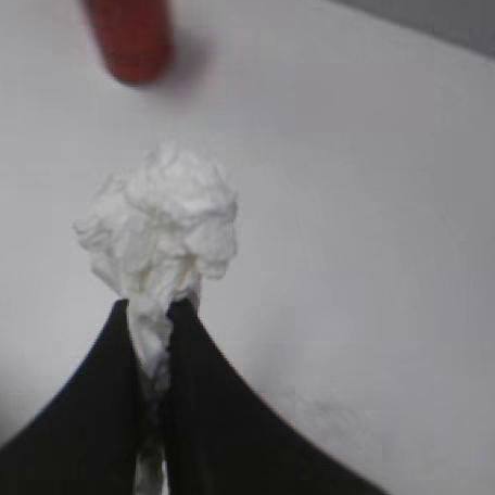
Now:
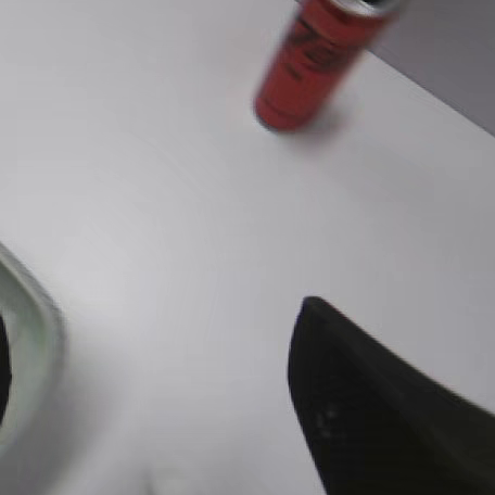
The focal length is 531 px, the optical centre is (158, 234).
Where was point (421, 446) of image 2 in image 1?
on the gripper
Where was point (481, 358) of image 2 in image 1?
[453, 307]
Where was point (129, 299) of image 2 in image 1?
[36, 342]
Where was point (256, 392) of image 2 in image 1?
hidden
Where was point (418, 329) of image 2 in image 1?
[370, 292]
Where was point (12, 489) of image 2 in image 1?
out of view
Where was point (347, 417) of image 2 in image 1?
on the gripper
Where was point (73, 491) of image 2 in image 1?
out of view
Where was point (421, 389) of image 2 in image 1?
on the gripper
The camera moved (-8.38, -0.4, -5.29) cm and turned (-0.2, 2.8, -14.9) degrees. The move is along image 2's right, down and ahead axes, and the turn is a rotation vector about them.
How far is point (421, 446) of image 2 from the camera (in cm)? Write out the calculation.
Match in image 1: it moves with the camera, so can't triangulate
Depth ≈ 7.0 cm
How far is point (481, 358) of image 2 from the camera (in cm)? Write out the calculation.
Match in image 1: (453, 307)
Lens distortion: small
Without the rotation = (453, 307) rotated by (0.2, -2.8, 14.9) degrees = (393, 372)
Disparity in x = 393 - 481 = -88 px
Pixels from centre = 393 - 158 = 235 px
Depth = (focal length × move right - pixels from centre × move ahead) / disparity = (531 × (-8.38) - 235 × (-5.29)) / (-88) = (-4449.78 - (-1243.15)) / (-88) = -3206.63 / (-88) = 36.4 cm
